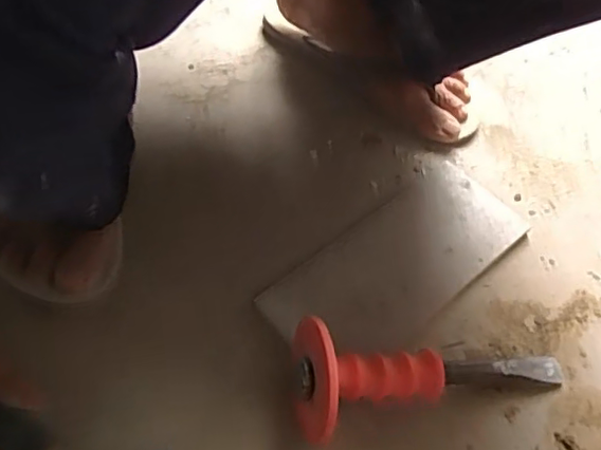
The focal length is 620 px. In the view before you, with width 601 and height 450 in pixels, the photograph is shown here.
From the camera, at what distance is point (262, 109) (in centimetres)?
60.0

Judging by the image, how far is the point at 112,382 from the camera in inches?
16.25

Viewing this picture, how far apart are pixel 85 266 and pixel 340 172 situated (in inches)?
9.13

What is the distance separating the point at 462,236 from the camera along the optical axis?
0.514 metres

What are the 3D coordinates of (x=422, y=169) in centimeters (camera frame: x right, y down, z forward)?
(11.1, -5.0, 55.9)

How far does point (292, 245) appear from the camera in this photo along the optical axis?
499 mm

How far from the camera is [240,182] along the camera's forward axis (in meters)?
0.535

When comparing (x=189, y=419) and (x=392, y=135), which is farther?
(x=392, y=135)

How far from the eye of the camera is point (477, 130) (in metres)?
0.595

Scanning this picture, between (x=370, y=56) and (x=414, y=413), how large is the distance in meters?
0.314

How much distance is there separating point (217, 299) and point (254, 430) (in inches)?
4.08

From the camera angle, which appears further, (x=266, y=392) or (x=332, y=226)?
(x=332, y=226)

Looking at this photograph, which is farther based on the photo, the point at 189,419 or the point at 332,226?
the point at 332,226

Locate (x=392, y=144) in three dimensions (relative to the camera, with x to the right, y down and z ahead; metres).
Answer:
(0.085, -0.076, 0.577)

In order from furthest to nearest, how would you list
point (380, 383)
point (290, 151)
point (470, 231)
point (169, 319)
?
point (290, 151), point (470, 231), point (169, 319), point (380, 383)

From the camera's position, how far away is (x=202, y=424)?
1.349 feet

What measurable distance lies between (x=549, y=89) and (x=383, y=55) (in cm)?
20.2

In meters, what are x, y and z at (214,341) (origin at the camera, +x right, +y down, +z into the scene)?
(-0.062, 0.085, 0.448)

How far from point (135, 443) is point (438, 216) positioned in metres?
0.298

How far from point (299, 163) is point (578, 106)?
299 mm

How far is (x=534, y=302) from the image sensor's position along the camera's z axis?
49.0 centimetres

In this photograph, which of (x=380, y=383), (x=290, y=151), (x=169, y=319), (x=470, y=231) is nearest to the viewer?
(x=380, y=383)

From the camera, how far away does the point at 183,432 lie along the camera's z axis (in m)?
0.406
